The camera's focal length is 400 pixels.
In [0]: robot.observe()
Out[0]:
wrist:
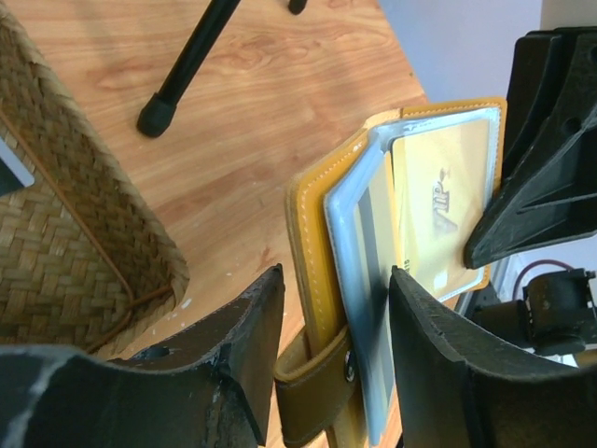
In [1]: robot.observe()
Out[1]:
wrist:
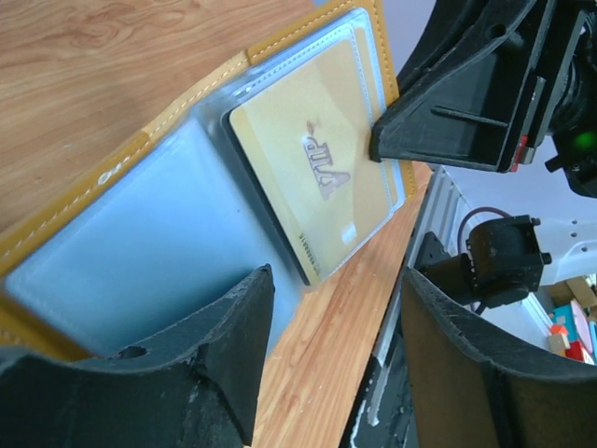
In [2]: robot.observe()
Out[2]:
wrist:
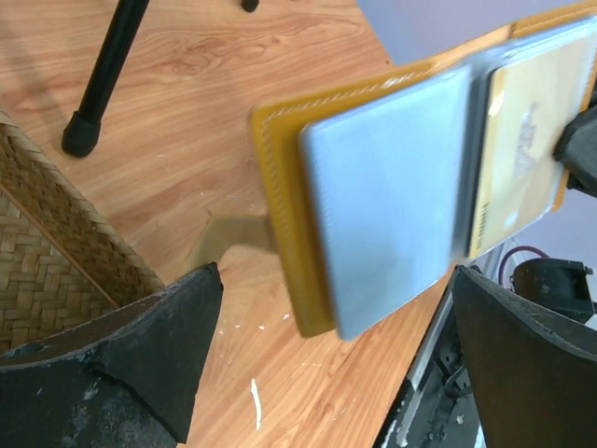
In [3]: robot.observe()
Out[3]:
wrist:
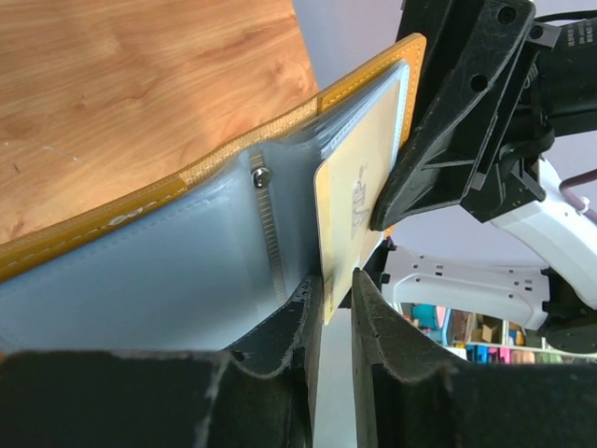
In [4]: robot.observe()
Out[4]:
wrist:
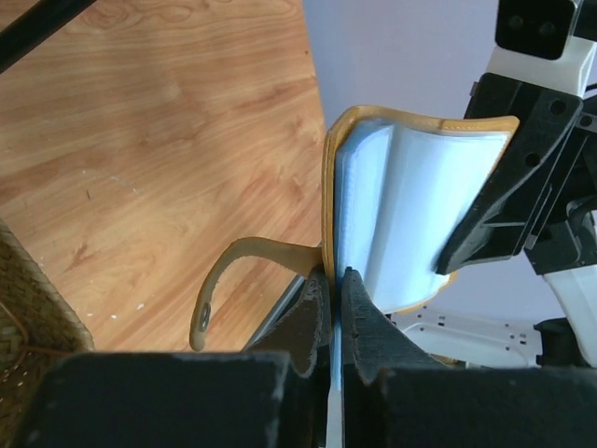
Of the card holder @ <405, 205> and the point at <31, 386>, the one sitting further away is the point at <31, 386>.
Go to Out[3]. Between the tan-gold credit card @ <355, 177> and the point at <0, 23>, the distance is 30.5 cm.
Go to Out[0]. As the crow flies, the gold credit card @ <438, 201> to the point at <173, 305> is 12.5 cm.
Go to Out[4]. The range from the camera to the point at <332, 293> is 12.1 cm.
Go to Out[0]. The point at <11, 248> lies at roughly 20.6 cm from the camera.
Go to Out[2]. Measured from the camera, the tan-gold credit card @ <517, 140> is 14.9 cm away.
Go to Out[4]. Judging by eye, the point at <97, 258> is 32.4 cm from the camera.
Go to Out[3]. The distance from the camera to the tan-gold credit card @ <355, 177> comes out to 13.1 cm.
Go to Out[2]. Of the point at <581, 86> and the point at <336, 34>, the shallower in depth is the point at <581, 86>.
